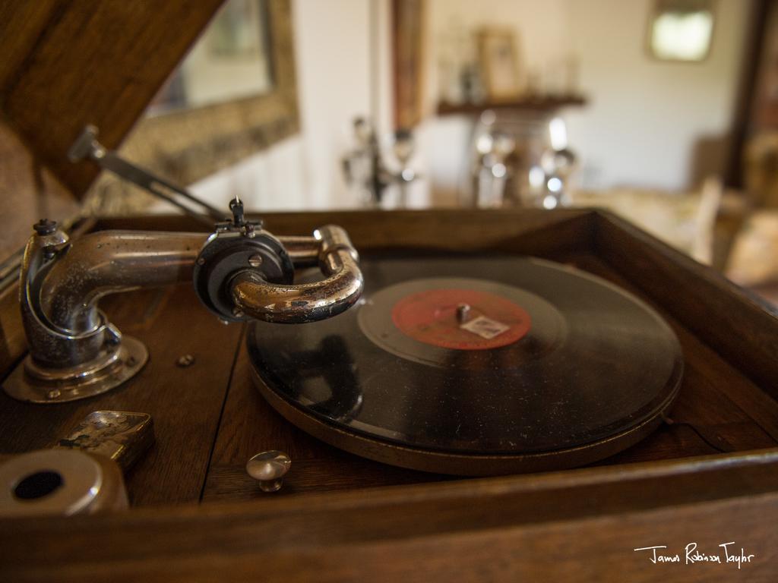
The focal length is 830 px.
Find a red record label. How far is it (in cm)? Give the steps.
Position in the image: (463, 328)
Edges: (391, 314), (529, 325)
Span in the image = √((529 − 391)² + (325 − 314)²) = 138 px
Real span ≈ 8.8 cm
Depth = focal length × real span / span in the image = 830 × 8.8 / 138 = 52.9 cm
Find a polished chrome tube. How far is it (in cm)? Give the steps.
Position in the image: (112, 271)
Edges: (39, 300), (206, 234)
Span in the image = √((206 − 39)² + (300 − 234)²) = 180 px
Real span ≈ 9.6 cm
Depth = focal length × real span / span in the image = 830 × 9.6 / 180 = 44.3 cm
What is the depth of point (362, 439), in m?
0.400
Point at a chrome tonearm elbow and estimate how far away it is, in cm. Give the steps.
Position in the image: (162, 260)
Edges: (25, 326), (355, 251)
Span in the image = √((355 − 25)² + (326 − 251)²) = 338 px
Real span ≈ 18.1 cm
Depth = focal length × real span / span in the image = 830 × 18.1 / 338 = 44.4 cm
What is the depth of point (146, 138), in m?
0.683
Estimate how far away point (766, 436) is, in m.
0.429
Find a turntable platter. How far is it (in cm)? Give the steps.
Position in the image: (475, 365)
Edges: (254, 368), (681, 365)
Span in the image = √((681 − 254)² + (368 − 365)²) = 427 px
Real span ≈ 23.9 cm
Depth = focal length × real span / span in the image = 830 × 23.9 / 427 = 46.5 cm
